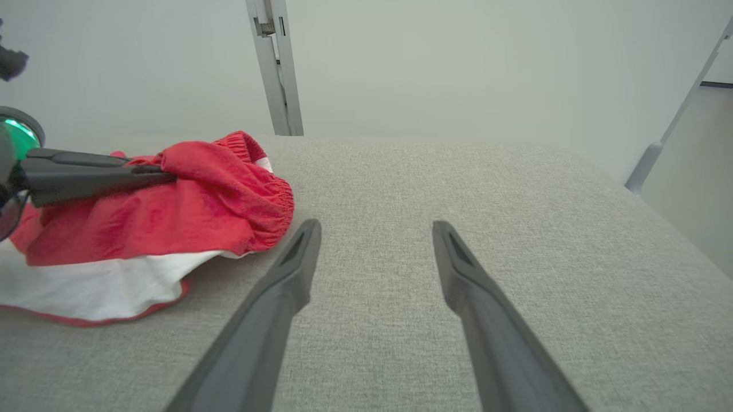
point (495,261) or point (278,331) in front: point (278,331)
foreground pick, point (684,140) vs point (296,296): point (296,296)
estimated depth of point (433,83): 65.5 cm
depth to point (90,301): 16.7 cm
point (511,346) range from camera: 6.2 cm
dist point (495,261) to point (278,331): 19.2 cm
